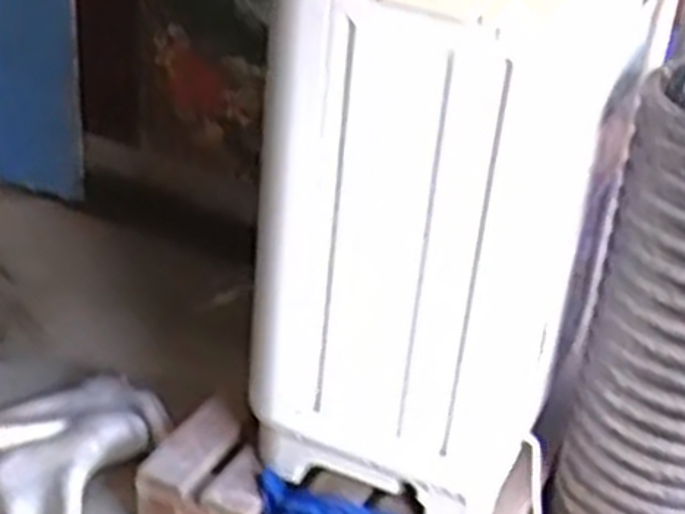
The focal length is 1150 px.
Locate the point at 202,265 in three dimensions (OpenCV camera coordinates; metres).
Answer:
(-0.300, 0.020, 2.478)

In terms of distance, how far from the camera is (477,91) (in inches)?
52.69

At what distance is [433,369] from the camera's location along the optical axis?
154.5 cm

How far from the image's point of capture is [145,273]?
2462mm

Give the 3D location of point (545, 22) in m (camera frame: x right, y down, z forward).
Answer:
(0.226, -0.260, 1.278)

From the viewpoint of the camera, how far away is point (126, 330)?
2.229 meters

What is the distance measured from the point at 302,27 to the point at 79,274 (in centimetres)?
118.5

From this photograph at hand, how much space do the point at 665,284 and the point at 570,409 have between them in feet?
1.017

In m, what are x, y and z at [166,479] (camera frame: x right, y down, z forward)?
(-0.264, 0.334, 1.717)

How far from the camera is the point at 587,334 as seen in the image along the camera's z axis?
66.02 inches

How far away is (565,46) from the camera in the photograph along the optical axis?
1406mm

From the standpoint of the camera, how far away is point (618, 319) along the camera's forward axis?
158.1 centimetres

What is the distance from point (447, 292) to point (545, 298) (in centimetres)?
15.4

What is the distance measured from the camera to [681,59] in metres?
1.656

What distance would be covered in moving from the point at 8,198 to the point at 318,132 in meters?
1.400

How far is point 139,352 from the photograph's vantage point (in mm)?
2153

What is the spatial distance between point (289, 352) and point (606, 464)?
0.488m
